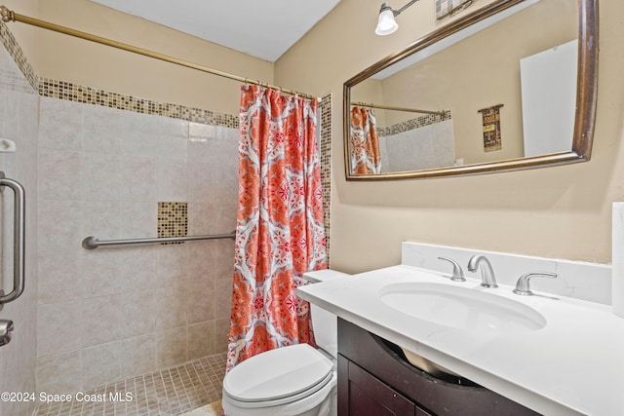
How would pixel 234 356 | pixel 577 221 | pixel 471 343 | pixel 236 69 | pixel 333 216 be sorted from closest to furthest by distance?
1. pixel 471 343
2. pixel 577 221
3. pixel 234 356
4. pixel 333 216
5. pixel 236 69

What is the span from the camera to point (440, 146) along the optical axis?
1.18m

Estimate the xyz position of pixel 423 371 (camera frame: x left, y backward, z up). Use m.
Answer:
(-0.27, -0.67, -0.40)

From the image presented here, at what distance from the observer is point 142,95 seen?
187cm

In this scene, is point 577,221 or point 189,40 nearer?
point 577,221

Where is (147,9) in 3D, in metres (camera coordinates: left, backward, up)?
(1.06, -1.80, 1.29)

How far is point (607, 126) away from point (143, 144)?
2.22 m

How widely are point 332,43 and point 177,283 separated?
193cm

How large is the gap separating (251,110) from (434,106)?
0.94m

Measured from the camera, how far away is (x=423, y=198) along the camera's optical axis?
1253 millimetres

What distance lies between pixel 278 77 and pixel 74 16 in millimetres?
1359

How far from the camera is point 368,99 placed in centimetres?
150

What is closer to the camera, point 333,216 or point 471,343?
point 471,343

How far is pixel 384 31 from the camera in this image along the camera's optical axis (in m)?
1.28

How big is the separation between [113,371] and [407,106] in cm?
232

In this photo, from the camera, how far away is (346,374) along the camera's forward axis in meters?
0.87

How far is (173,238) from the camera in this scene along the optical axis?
1886 millimetres

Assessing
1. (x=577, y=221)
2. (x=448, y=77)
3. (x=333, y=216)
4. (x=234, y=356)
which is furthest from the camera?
(x=333, y=216)

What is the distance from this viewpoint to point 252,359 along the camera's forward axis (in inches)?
49.8

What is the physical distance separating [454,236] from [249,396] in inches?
39.7

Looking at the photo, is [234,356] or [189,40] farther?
[189,40]

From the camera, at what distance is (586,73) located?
0.80 m

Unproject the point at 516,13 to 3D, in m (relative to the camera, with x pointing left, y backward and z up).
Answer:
(-0.69, -0.95, 0.66)
